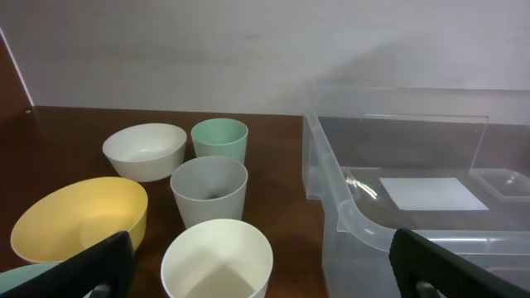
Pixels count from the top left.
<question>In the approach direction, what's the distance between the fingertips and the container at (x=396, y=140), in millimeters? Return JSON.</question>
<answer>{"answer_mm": 309}</answer>
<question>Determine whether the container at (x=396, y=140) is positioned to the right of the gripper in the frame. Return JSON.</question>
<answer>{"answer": true}</answer>
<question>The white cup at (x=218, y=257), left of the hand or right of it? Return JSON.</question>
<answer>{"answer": "left"}</answer>
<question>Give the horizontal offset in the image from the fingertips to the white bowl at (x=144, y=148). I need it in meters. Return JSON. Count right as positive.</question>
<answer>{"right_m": -0.205}</answer>
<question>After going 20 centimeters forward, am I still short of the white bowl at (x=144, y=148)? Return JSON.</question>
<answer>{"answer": true}</answer>
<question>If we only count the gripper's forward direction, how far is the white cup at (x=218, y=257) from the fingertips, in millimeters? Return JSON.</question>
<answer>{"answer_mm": 96}</answer>
